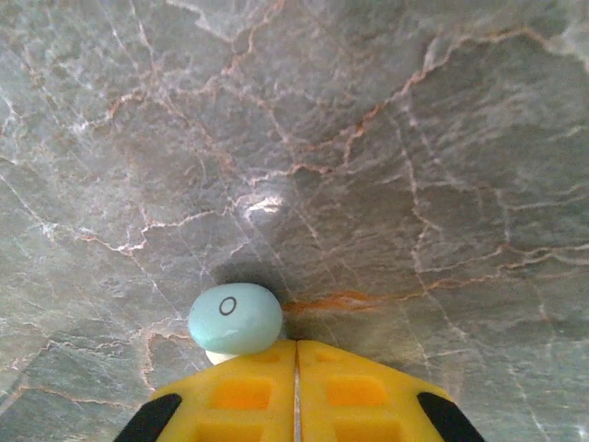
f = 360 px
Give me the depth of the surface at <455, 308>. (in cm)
7.0 centimeters
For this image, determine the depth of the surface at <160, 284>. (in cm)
9.5 centimeters
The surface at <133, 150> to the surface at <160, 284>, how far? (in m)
0.038 meters
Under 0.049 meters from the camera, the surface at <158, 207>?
nope
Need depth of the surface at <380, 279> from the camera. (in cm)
7.2 centimeters
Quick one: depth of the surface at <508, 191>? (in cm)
5.5 centimeters
